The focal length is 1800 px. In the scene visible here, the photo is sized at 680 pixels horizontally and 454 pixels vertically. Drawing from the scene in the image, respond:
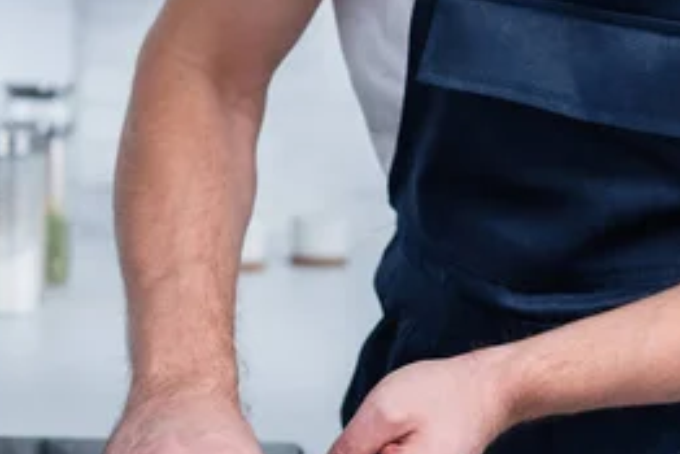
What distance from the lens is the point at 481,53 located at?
1261 mm

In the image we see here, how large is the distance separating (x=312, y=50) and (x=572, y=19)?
1.83 meters

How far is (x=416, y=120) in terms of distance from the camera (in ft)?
4.34

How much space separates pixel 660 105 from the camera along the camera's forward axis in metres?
1.23

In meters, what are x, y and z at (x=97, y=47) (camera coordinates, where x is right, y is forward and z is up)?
(-0.41, 3.04, 0.30)

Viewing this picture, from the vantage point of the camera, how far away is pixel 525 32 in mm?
1252

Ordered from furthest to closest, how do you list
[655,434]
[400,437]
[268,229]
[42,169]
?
[268,229] > [42,169] > [655,434] > [400,437]

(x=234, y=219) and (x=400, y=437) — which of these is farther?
(x=234, y=219)

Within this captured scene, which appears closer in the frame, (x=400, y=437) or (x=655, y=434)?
(x=400, y=437)

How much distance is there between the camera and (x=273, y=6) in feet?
4.44

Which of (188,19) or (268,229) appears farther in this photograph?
(268,229)

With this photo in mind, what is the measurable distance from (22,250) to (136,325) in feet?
3.54

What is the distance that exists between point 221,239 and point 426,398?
30 centimetres

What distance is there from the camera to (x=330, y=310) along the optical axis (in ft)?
7.63

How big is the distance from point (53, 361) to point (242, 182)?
0.62 meters

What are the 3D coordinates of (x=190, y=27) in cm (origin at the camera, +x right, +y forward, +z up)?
(-11, 134, 15)

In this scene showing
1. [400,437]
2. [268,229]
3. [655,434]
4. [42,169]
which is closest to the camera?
[400,437]

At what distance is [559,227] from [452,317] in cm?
11

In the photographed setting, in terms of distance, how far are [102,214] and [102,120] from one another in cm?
16

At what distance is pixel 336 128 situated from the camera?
3.06 meters

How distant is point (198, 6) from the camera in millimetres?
1342

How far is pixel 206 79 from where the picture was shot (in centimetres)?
134

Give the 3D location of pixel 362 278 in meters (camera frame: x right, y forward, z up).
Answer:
(0.03, 2.64, -0.08)
